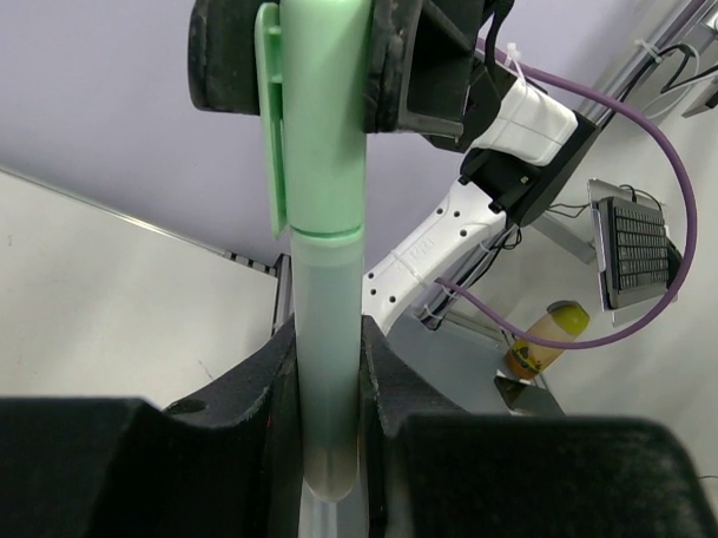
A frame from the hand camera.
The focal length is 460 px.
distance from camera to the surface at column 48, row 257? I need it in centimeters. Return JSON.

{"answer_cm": 54.7}

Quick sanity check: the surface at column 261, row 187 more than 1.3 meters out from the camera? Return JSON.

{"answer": false}

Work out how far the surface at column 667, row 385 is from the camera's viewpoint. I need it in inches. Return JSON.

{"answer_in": 44.3}

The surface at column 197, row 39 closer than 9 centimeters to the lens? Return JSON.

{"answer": true}

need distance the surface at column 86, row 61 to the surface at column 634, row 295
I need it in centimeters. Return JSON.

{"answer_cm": 80.4}

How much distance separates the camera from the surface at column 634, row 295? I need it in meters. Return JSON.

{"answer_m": 0.639}

